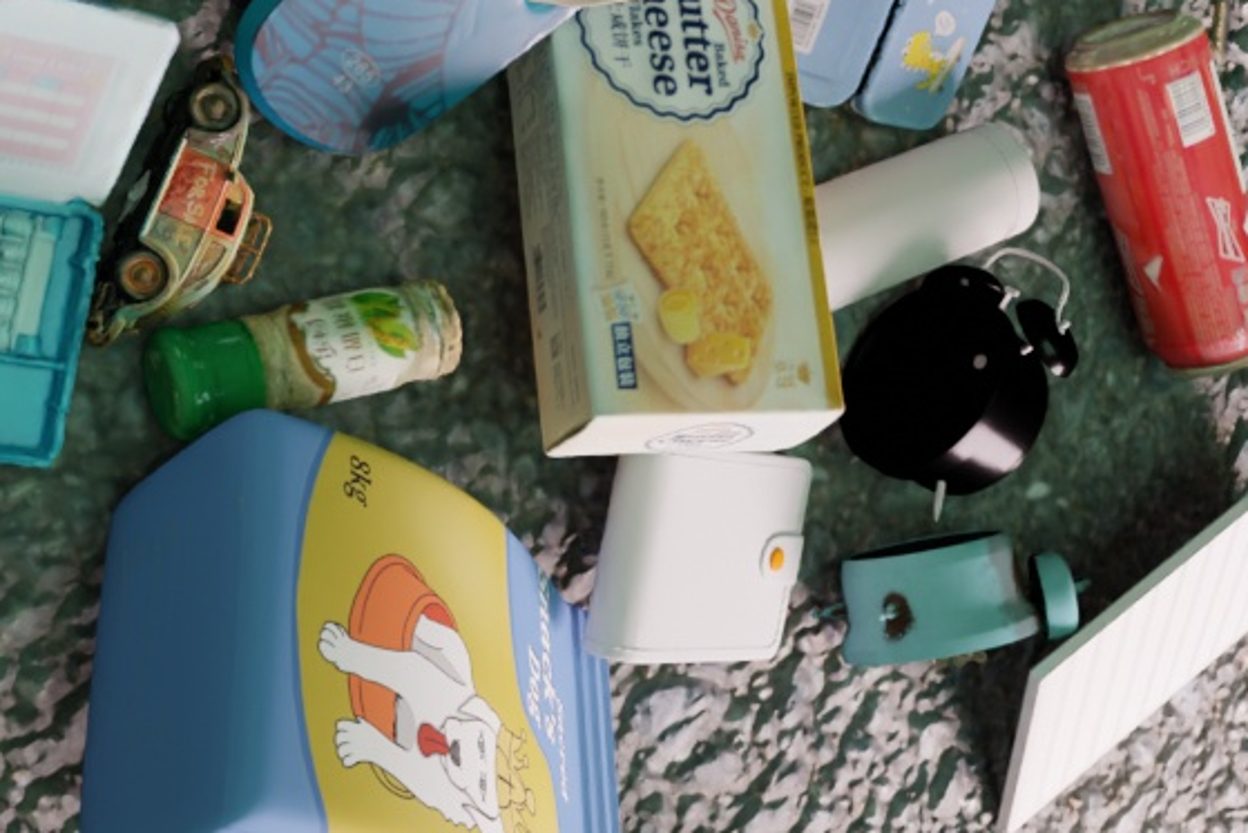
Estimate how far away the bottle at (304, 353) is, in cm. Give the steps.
Edges: (146, 394), (459, 315)
Actual span ≈ 11.9 cm
Span in pixels = √((459 − 146)² + (394 − 315)²) = 323 px
Focal length ≈ 2050 px
Depth = focal length × actual span ÷ span in pixels = 2050 × 11.9 ÷ 323 = 75.5 cm
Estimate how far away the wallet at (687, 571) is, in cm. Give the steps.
Edges: (598, 555), (803, 555)
Actual span ≈ 8.3 cm
Span in pixels = 803 − 598 = 205 px
Depth = focal length × actual span ÷ span in pixels = 2050 × 8.3 ÷ 205 = 83.0 cm
